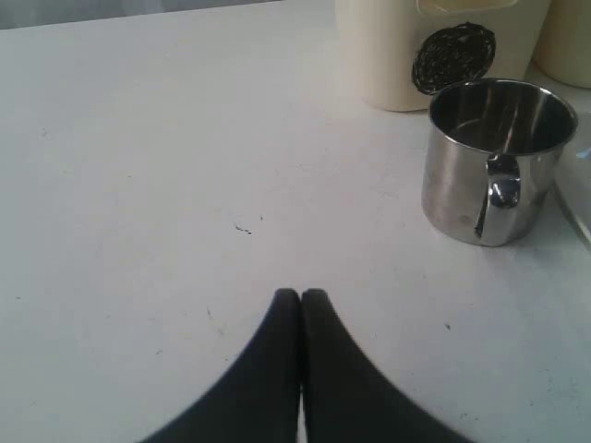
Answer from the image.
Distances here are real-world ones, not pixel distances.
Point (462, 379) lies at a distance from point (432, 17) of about 262 millimetres.
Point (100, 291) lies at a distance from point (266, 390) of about 264 millimetres.
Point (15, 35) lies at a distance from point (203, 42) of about 302 millimetres.
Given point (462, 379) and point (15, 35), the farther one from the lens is point (15, 35).
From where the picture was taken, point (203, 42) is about 592 millimetres away.
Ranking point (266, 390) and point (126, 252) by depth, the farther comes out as point (126, 252).
